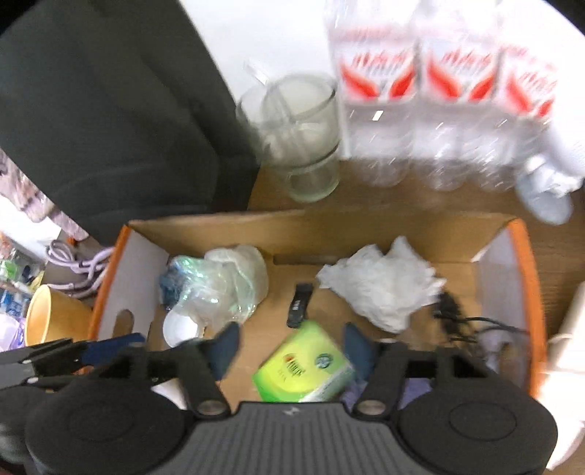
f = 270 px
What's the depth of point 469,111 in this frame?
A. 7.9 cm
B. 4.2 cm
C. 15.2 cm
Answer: C
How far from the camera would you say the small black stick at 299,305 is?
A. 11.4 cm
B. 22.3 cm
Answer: B
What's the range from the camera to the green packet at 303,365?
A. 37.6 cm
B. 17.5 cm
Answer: B
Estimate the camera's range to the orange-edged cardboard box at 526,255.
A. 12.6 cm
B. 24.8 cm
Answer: A
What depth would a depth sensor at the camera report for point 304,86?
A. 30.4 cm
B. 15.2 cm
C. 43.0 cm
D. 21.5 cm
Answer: D
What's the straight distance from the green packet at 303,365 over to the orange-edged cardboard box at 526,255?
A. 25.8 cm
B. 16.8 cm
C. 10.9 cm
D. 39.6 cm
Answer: B
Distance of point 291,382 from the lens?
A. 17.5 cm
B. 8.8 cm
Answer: A
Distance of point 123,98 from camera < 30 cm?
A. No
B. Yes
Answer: B
